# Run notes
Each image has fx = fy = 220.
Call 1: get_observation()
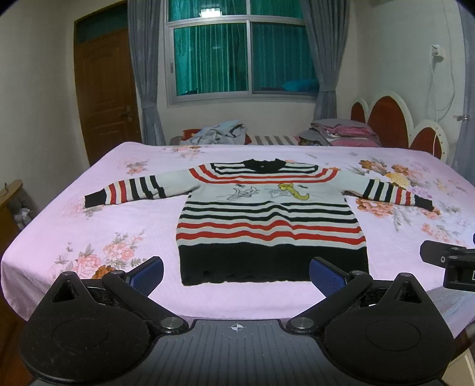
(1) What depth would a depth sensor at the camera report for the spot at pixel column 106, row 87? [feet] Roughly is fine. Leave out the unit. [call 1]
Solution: 6
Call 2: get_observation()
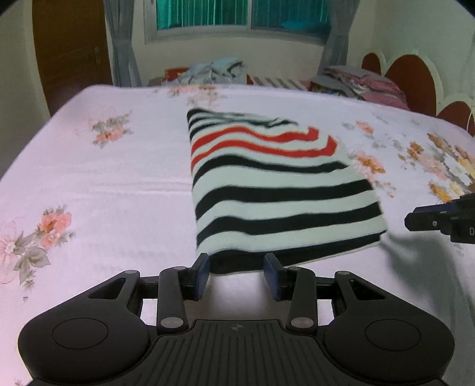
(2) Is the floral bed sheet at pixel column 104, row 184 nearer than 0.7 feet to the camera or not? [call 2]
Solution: No
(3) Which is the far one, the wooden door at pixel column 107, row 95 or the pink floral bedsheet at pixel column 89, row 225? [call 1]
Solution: wooden door
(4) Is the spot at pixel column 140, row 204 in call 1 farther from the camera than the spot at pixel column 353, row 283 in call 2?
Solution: Yes
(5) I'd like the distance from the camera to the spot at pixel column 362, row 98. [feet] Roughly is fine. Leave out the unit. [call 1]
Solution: 6
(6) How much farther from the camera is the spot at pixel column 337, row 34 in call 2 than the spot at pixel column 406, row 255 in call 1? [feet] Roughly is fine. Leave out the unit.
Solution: 3
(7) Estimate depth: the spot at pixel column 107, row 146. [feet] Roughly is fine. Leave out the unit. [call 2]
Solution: 1
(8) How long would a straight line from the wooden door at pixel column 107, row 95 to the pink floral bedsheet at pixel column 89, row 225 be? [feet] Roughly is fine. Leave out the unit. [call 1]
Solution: 7
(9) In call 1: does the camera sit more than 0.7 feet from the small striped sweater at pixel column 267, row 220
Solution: Yes
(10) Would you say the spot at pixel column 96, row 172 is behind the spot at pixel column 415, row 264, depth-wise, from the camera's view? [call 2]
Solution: Yes
